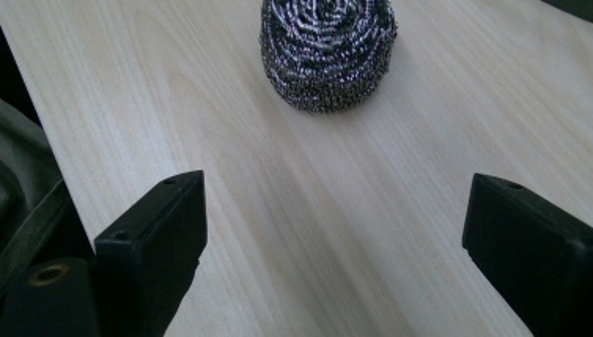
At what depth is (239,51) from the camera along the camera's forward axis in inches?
6.83

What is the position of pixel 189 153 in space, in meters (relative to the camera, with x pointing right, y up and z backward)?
(-0.051, 0.007, -0.163)

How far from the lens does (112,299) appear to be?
6.4cm

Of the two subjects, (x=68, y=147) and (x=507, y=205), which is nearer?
(x=507, y=205)

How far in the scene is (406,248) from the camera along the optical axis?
5.90 inches

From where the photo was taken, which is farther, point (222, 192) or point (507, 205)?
point (222, 192)

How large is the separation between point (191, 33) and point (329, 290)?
0.470 ft

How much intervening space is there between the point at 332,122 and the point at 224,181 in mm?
58

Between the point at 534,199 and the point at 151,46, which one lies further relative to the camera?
the point at 151,46

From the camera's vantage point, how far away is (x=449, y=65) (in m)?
0.167

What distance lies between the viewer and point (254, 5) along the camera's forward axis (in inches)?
7.05

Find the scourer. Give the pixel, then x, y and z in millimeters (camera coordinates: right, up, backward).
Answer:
[327, 40], at (12, 49, -131)

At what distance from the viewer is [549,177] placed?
153 mm

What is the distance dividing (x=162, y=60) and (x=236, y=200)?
8.2cm

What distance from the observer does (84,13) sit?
0.596 ft

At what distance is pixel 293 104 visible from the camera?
0.524 feet

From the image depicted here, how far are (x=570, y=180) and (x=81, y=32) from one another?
25.1cm

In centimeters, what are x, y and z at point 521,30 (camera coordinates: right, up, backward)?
(11.4, 7.0, -17.0)
